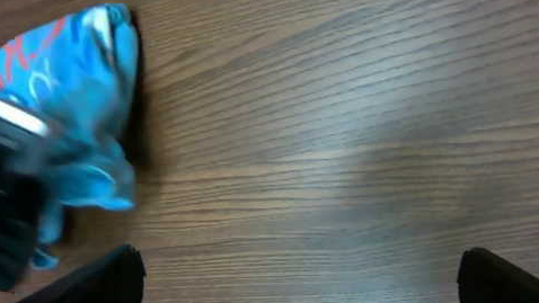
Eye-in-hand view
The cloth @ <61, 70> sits 32.5 cm from the camera.
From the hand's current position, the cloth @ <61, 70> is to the left.
